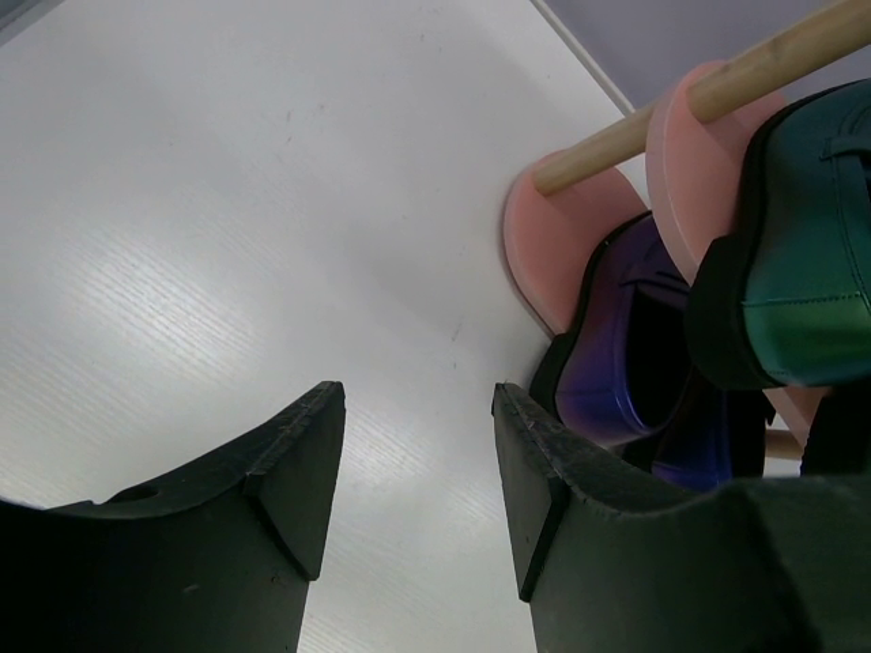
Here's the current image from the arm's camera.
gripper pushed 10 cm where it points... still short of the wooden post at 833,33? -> Yes.
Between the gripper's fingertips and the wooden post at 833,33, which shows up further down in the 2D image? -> The gripper's fingertips.
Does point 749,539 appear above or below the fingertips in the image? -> Below.
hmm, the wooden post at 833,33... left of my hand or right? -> right
